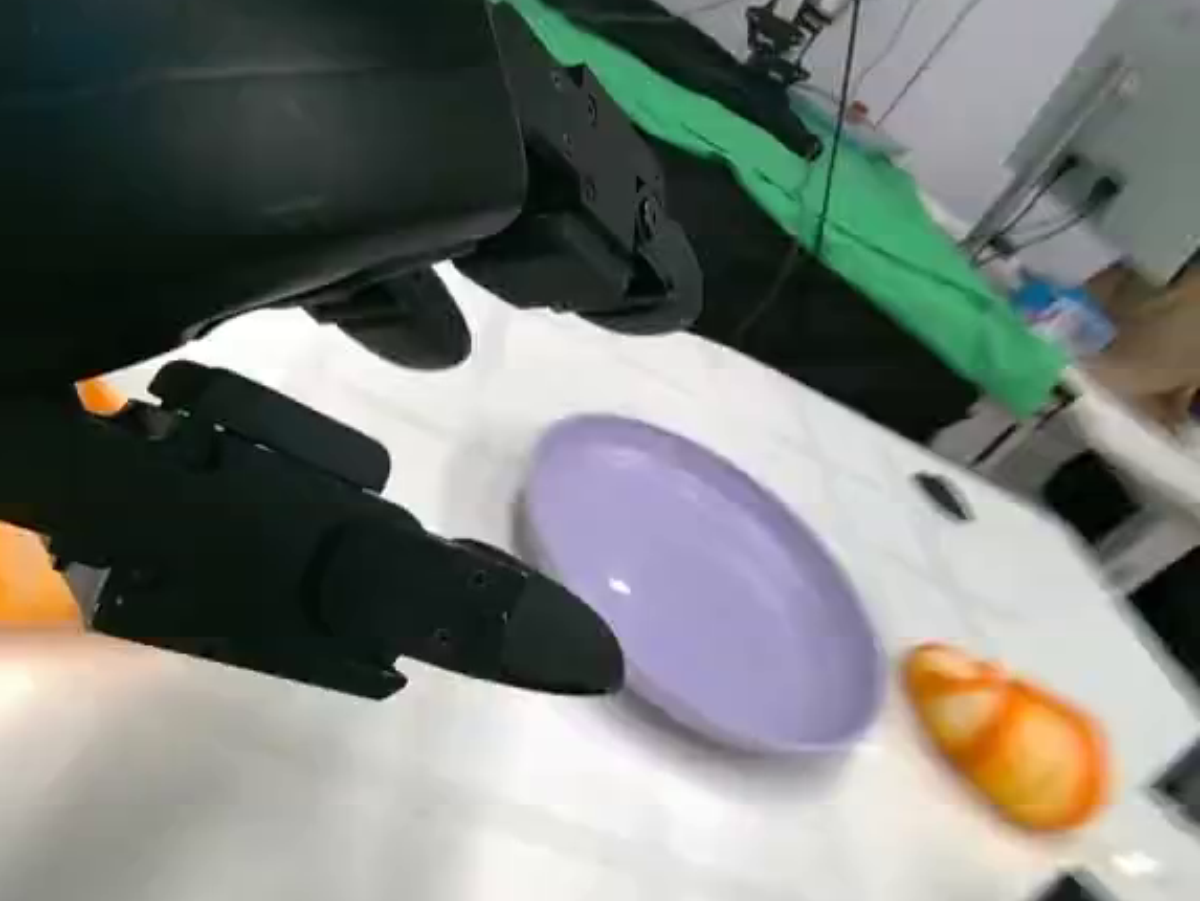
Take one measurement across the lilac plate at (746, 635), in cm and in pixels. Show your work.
True size ≈ 19.4 cm
Edges: (576, 418), (825, 749)
Apparent size = √((825 − 576)² + (749 − 418)²) = 414 px
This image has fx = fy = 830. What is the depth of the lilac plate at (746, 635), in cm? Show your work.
Depth = focal length × true size / apparent size = 830 × 19.4 / 414 = 38.9 cm
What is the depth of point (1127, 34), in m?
1.278
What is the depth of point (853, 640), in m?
0.413
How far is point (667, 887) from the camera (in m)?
0.274
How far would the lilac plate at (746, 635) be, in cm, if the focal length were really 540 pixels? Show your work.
Depth = focal length × true size / apparent size = 540 × 19.4 / 414 = 25.3 cm
